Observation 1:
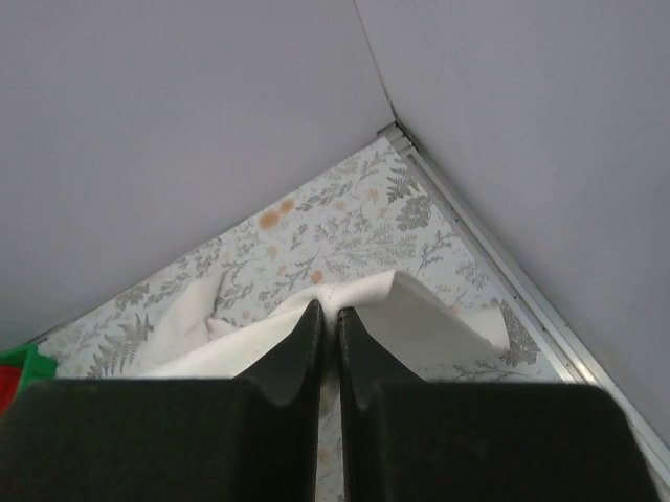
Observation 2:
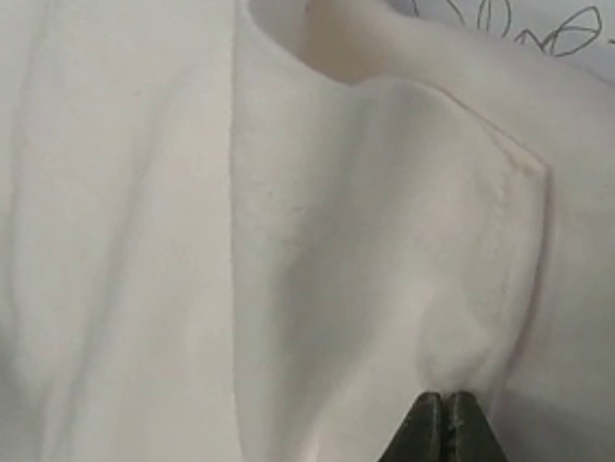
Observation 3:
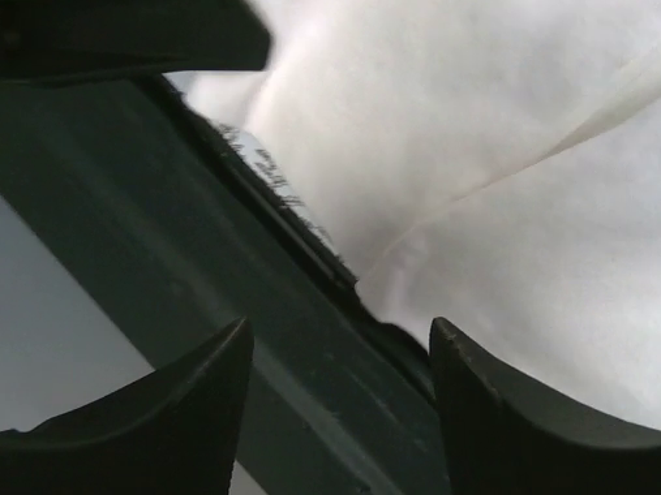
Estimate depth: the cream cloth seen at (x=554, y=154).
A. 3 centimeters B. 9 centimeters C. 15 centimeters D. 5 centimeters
C. 15 centimeters
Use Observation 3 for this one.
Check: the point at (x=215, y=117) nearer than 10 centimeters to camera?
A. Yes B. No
B. No
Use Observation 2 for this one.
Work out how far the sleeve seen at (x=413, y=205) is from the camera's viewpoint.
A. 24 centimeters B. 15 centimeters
B. 15 centimeters
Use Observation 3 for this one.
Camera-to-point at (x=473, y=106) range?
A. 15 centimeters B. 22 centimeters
A. 15 centimeters
